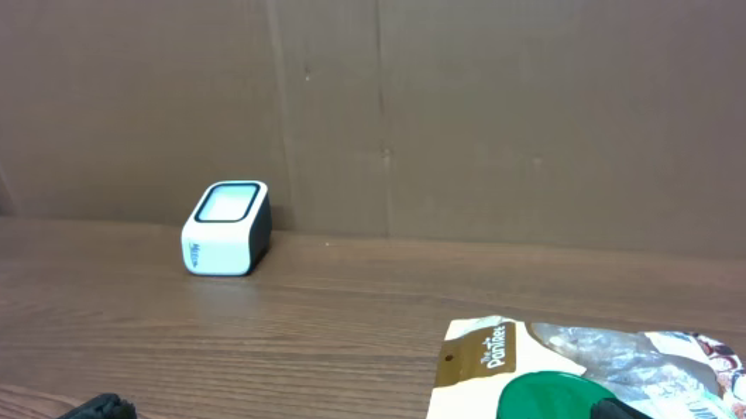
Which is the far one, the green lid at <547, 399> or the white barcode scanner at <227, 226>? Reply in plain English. Ranking the green lid at <547, 399> and the white barcode scanner at <227, 226> by depth, the farther comes out as the white barcode scanner.
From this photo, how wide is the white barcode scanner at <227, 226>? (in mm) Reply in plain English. A gripper closing on the white barcode scanner at <227, 226> needs an opening of about 112 mm.
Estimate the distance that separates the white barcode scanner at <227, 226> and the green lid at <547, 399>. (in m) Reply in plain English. The white barcode scanner at <227, 226> and the green lid at <547, 399> sit about 0.430 m from each other.
